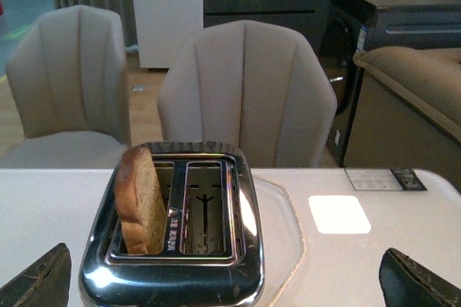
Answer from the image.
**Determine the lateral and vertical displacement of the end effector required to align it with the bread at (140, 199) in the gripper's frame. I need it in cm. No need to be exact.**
Left 6 cm, down 11 cm.

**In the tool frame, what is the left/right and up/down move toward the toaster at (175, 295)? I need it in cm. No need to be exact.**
Left 2 cm, down 14 cm.

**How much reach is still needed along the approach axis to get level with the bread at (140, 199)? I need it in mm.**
Around 198 mm.

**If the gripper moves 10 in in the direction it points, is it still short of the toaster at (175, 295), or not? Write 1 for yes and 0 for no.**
0

